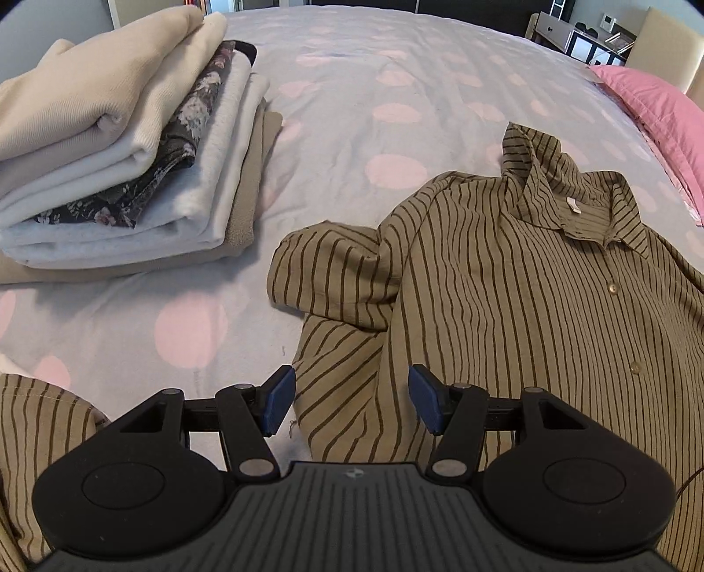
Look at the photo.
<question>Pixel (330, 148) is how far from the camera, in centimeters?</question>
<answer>That's 34.5 centimeters.</answer>
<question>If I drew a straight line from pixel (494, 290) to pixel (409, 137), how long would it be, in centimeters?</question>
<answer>approx 23.1 centimeters</answer>
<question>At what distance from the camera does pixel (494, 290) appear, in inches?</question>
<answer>9.5 inches.</answer>
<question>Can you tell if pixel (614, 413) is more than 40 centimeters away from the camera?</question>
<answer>No.</answer>
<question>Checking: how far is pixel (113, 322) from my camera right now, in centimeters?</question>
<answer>Somewhere near 21.1 centimeters.</answer>
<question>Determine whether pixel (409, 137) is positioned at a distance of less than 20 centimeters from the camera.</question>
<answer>No.</answer>
